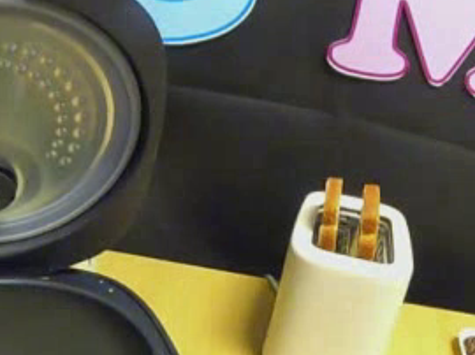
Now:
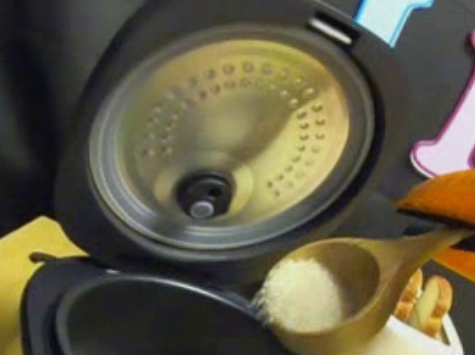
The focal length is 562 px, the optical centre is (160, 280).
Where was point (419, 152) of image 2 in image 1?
[335, 53]
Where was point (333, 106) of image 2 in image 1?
[66, 59]
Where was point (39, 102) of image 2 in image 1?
out of view
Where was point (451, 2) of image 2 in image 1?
out of view
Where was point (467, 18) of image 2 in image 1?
out of view
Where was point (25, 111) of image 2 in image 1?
out of view
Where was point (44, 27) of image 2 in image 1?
out of view
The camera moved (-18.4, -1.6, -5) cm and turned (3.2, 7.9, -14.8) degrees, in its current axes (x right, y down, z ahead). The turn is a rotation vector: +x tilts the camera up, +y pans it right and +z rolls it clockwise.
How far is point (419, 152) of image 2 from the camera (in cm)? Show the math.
In image 1: (335, 53)
Lens distortion: too large to triangulate
Depth ≈ 76.6 cm
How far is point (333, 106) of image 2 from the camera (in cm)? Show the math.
In image 1: (66, 59)
Lens distortion: too large to triangulate
Depth ≈ 36.2 cm
